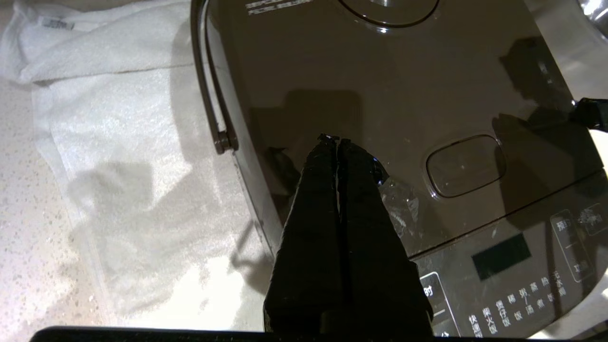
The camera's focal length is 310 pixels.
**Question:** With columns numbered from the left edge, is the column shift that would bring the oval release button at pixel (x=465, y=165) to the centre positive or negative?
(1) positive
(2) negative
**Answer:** 2

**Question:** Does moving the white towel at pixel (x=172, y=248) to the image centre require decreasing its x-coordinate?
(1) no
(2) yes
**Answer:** 1

